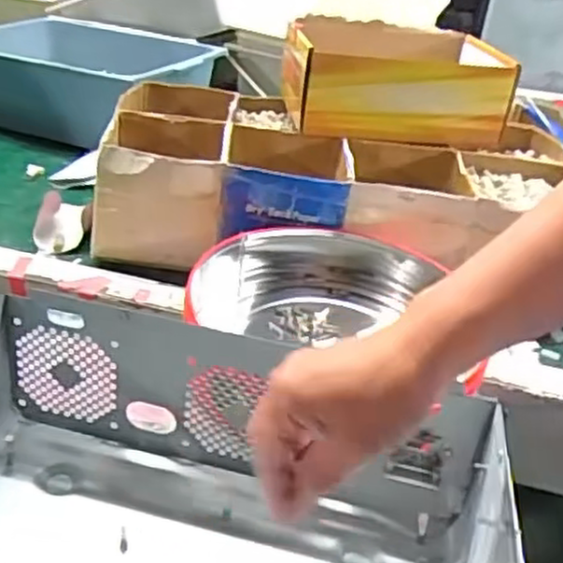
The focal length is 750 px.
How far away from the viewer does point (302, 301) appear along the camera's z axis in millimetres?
706

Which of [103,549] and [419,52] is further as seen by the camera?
[419,52]

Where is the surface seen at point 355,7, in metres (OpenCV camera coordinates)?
(0.138, -0.512, 1.379)

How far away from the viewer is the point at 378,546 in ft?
1.590

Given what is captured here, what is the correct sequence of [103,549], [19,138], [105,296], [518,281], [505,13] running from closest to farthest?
1. [518,281]
2. [103,549]
3. [105,296]
4. [19,138]
5. [505,13]

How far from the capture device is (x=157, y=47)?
1176mm

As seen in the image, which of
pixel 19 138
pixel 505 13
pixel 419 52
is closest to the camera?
pixel 419 52

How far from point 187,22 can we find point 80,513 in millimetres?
931

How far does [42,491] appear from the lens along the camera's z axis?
0.488 meters

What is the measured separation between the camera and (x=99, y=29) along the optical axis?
3.994ft

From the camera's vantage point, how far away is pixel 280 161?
83.0 cm

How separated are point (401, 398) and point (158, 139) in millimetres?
551

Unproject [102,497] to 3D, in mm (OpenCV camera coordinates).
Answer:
(-117, 141, 489)

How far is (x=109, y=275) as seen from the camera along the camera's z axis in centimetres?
71.3

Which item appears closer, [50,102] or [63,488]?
[63,488]

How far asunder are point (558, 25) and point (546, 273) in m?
1.380

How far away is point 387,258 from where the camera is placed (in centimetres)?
75.0

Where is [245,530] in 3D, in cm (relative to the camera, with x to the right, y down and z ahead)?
(-2.4, 15.8, 48.2)

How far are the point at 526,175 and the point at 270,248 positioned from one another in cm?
29.0

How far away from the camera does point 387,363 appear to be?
1.145ft

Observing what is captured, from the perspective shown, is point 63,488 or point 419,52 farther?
point 419,52

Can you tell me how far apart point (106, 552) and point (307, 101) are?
19.96 inches

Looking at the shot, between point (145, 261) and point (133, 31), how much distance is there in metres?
0.630
